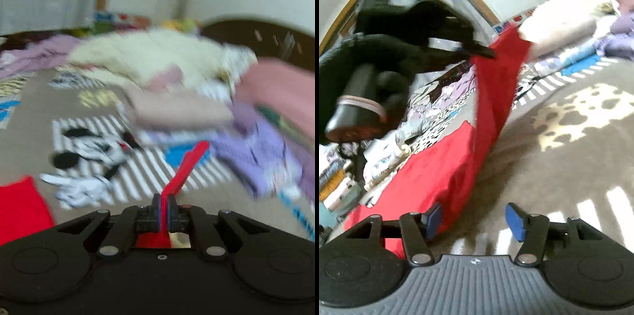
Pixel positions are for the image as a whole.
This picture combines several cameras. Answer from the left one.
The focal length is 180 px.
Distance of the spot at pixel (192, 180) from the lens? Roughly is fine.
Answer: About 35 cm from the camera.
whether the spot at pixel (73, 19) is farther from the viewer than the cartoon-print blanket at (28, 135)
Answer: Yes
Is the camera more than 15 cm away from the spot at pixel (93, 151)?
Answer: Yes
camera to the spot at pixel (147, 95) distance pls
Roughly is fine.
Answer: Roughly 36 cm.
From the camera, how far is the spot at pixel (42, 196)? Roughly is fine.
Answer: That's 25 cm.
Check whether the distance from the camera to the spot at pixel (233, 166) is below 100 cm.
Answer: Yes
